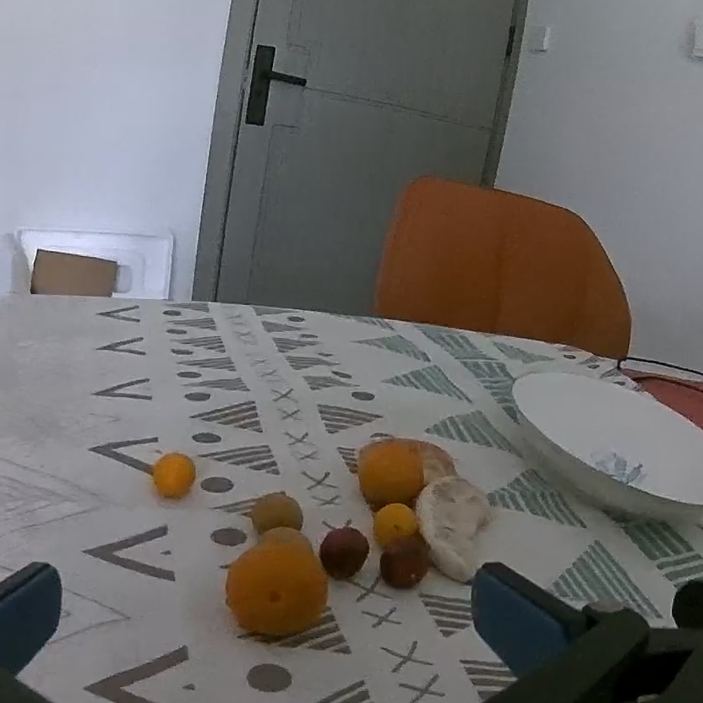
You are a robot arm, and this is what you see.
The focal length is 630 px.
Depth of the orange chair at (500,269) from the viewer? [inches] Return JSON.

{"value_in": 38.2}

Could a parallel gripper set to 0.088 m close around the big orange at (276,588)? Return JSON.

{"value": true}

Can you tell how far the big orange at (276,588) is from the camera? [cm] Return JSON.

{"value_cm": 25.8}

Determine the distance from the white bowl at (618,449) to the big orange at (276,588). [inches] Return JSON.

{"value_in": 14.7}

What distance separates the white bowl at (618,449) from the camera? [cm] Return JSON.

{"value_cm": 48.0}

